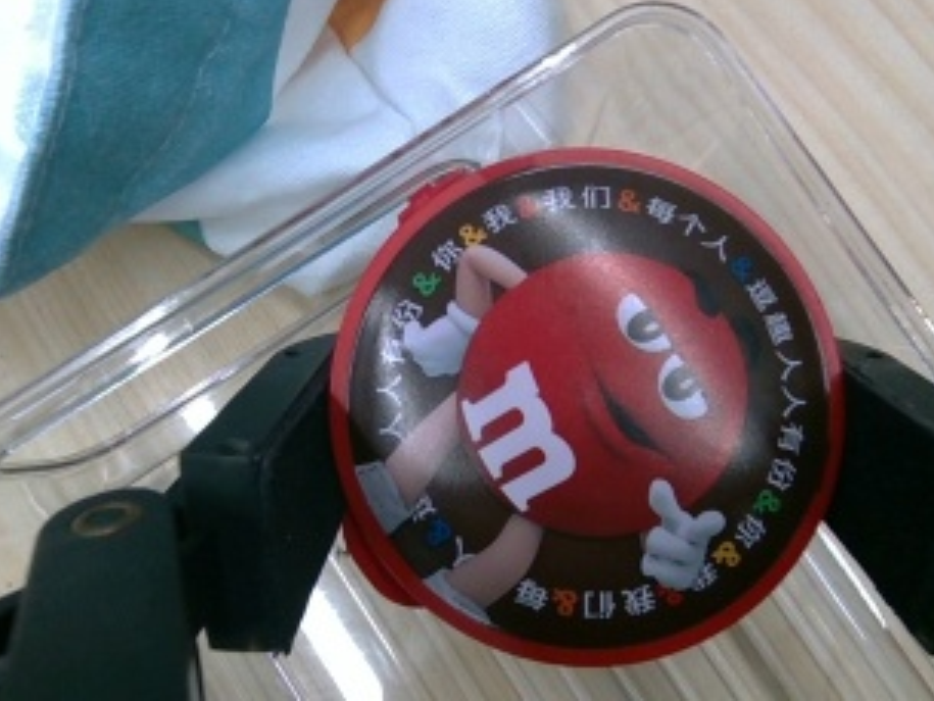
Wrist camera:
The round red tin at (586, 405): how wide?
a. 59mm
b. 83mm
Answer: a.
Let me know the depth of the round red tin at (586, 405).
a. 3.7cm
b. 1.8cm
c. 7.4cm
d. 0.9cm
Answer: c.
